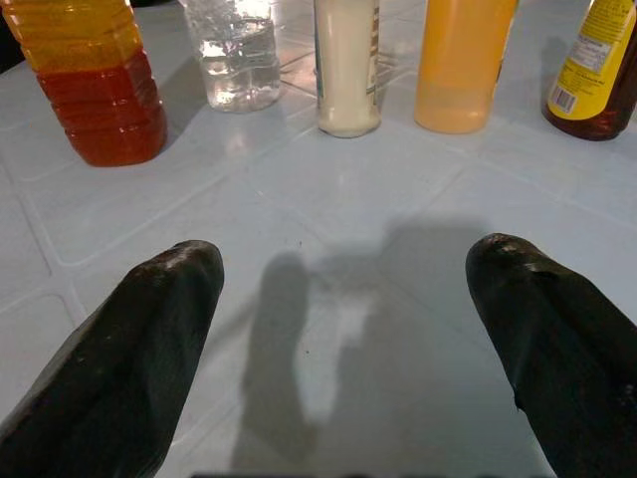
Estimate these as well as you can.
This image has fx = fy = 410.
Operator: camera-to-spot at (420, 161) minus camera-to-spot at (39, 255)? Use centimetres.
Robot: approx. 4.6 centimetres
Operator: Please estimate how far the spot at (238, 426) lies from the spot at (580, 231). Use centimetres.
Robot: approx. 18.2 centimetres
Operator: Depth-wise, the spot at (329, 448) or the spot at (580, 231): which comes first?
Robot: the spot at (329, 448)
Operator: Is it the spot at (93, 360) or the spot at (353, 368) that's closer to the camera?
Robot: the spot at (93, 360)
Operator: The spot at (238, 426) is how far from the camera? Use centimetres.
Robot: approx. 13.7 centimetres
Operator: What distance separates the spot at (39, 255) from the spot at (93, 360)? Use centimetres.
Robot: approx. 18.3 centimetres
Operator: what is distance between the spot at (353, 368) and the spot at (420, 161)
Use centimetres.
Robot: approx. 14.8 centimetres
